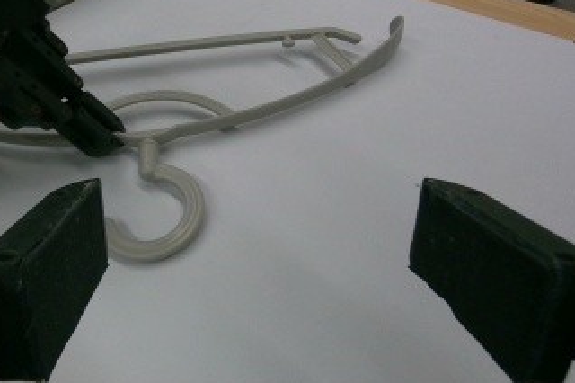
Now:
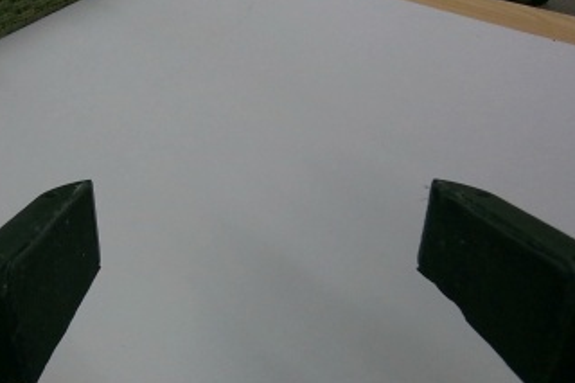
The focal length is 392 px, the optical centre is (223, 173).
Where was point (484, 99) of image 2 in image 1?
[502, 102]
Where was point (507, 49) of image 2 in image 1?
[526, 50]
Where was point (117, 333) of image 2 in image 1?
[134, 335]
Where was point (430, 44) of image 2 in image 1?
[447, 44]
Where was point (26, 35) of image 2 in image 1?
hidden
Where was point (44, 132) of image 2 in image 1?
hidden
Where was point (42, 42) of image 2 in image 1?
hidden
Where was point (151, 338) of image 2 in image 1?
[168, 341]
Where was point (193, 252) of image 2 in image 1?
[209, 254]
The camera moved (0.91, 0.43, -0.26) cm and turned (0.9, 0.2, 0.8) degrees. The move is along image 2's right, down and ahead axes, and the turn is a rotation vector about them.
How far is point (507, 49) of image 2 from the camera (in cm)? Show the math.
Same point in image 1: (526, 50)
Lens distortion: small
Without the rotation = (526, 50) rotated by (-0.9, -0.2, -0.8) degrees = (521, 53)
Disparity in x = 521 − 507 = 14 px
Pixels from centre = 521 − 223 = 298 px
Depth = (focal length × move right − pixels from centre × move ahead) ÷ disparity = (392 × 0.91 − 298 × (-0.26)) ÷ 14 = (356.72 − (-77.48)) ÷ 14 = 434.2 ÷ 14 = 31.0 cm
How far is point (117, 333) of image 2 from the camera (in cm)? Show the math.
Same point in image 1: (134, 335)
Lens distortion: small
Without the rotation = (134, 335) rotated by (-0.9, -0.2, -0.8) degrees = (134, 344)
Disparity in x = 134 − 117 = 17 px
Pixels from centre = 134 − 223 = -89 px
Depth = (focal length × move right − pixels from centre × move ahead) ÷ disparity = (392 × 0.91 − (-89) × (-0.26)) ÷ 17 = (356.72 − 23.14) ÷ 17 = 333.58 ÷ 17 = 19.6 cm
